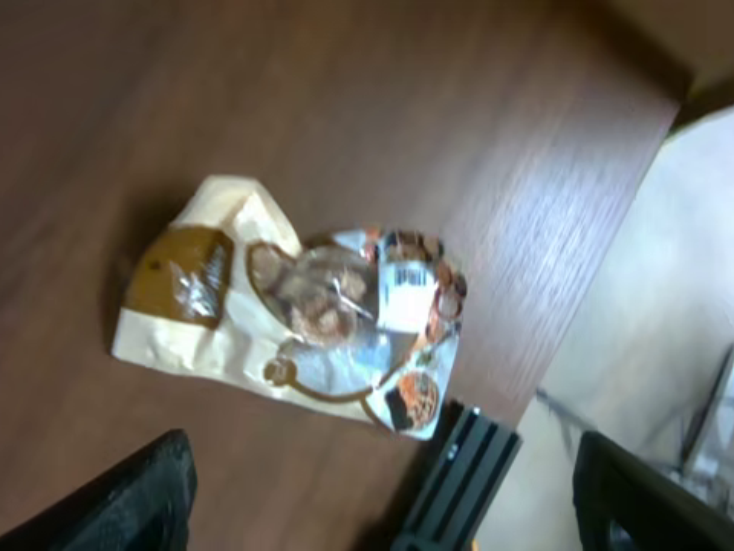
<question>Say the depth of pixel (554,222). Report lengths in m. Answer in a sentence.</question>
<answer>It's about 0.413 m away.</answer>
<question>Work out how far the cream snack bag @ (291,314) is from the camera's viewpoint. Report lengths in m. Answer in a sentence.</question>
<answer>I'd say 0.344 m.</answer>
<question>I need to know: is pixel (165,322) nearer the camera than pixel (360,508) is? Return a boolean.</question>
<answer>true</answer>
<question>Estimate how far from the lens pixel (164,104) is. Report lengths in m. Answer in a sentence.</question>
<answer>Its depth is about 0.357 m.</answer>
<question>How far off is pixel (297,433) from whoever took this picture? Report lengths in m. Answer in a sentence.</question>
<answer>I'd say 0.381 m.</answer>
